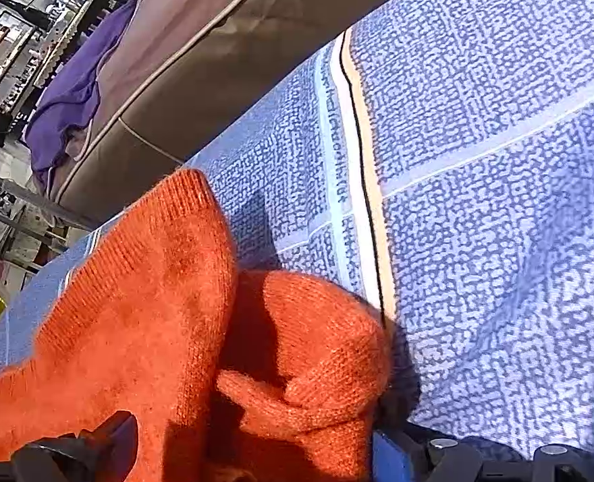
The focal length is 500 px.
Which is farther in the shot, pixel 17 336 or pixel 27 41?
pixel 27 41

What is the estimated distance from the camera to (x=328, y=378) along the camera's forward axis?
12.2 centimetres

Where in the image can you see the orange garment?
[173, 342]

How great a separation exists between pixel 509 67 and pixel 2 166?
372.7 centimetres

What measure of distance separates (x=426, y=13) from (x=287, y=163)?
0.313 feet

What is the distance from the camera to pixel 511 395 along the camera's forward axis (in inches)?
4.78

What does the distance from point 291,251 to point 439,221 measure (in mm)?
72

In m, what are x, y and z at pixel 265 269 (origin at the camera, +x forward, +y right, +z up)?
(0.220, -0.014, -0.012)

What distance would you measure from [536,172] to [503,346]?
5.2cm

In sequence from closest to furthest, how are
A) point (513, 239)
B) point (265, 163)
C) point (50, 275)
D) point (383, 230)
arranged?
point (513, 239), point (383, 230), point (265, 163), point (50, 275)

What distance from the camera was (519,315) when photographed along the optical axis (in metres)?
0.13

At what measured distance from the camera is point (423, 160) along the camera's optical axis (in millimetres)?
176

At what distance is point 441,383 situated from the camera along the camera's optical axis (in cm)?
13.9

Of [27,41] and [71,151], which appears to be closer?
[71,151]

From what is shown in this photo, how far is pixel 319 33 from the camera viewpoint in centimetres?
62.6

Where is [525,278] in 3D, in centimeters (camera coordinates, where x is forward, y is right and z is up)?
(13.1, 6.4, -0.9)

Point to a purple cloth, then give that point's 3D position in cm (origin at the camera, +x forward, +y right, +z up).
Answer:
[71,85], at (85.4, -41.4, 30.4)

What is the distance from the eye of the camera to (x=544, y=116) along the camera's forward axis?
0.463ft

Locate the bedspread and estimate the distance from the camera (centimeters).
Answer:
[549, 193], 13.3 centimeters

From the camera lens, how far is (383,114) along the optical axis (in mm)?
199
